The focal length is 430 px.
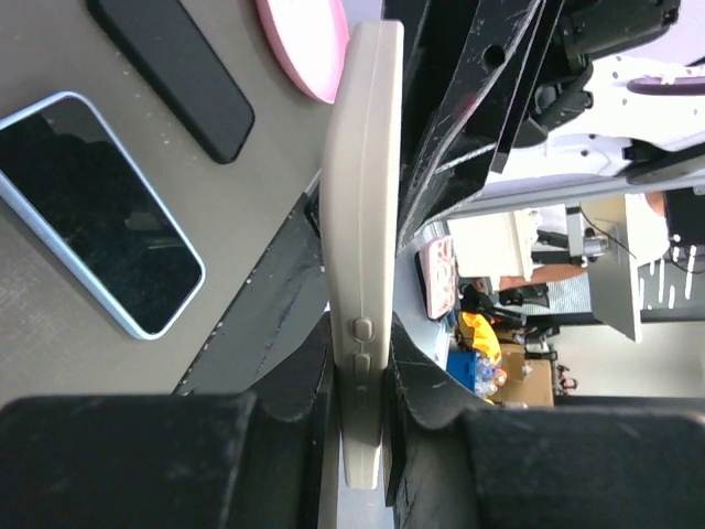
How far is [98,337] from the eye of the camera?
263 mm

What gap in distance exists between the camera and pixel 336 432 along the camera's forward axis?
0.105 m

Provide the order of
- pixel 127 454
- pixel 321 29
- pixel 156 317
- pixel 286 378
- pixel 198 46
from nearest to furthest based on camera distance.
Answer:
pixel 127 454, pixel 286 378, pixel 156 317, pixel 198 46, pixel 321 29

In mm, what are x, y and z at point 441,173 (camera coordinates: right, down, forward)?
(35, -39, 183)

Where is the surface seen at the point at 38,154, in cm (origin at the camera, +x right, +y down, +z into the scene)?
(-17.3, -6.0, 23.0)

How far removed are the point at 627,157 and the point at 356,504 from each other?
1.663 feet

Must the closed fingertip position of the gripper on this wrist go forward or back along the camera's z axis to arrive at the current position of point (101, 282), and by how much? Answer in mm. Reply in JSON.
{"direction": "forward", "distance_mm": 108}

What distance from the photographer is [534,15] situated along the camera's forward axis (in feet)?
0.545

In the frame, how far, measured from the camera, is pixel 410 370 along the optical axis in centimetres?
9.1

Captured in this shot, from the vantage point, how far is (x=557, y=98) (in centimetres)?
29.3

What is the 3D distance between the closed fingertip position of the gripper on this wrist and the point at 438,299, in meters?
0.722

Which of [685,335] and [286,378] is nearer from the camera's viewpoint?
[286,378]

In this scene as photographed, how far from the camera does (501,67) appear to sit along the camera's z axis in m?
0.156

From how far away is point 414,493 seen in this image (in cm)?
6.3

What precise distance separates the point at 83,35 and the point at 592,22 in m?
0.302

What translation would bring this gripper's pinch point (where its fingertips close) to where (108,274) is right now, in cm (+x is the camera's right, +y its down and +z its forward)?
(-15.4, -1.3, 11.2)

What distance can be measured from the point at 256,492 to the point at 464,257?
1.135 m

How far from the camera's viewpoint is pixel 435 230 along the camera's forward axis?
0.998 meters

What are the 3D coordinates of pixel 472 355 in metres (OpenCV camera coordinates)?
(0.792, 0.627, 2.988)

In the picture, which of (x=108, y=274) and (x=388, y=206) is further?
(x=108, y=274)

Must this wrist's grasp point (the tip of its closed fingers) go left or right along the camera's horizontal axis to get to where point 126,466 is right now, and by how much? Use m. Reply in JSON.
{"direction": "left", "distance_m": 0.018}

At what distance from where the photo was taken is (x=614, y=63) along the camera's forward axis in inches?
13.15

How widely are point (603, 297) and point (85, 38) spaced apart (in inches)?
45.20

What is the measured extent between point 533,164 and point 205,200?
0.346 meters

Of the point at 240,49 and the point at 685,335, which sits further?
the point at 685,335

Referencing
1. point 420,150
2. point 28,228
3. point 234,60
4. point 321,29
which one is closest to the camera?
point 420,150

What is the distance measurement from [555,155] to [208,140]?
13.94 inches
